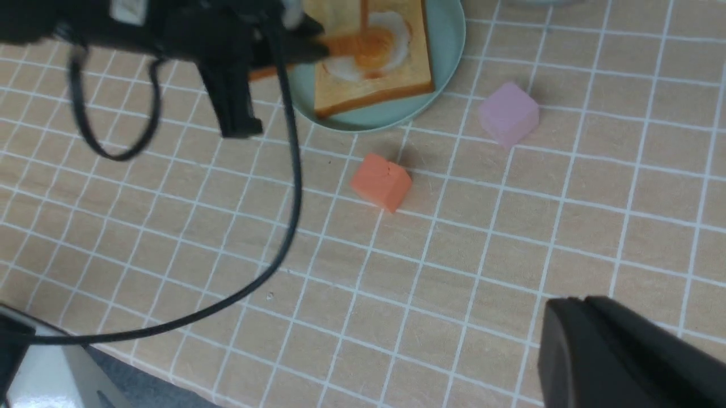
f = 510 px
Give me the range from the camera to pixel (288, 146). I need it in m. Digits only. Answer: 0.506
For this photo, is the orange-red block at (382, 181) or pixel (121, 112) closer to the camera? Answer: orange-red block at (382, 181)
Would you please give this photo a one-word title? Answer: Tabletop
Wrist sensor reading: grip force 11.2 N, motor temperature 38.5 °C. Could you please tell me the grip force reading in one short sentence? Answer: The grip force reading is 11.2 N.
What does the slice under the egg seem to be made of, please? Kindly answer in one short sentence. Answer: It seems to be made of bread, or to be a toy made to look like it.
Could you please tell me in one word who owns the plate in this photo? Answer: Unknown
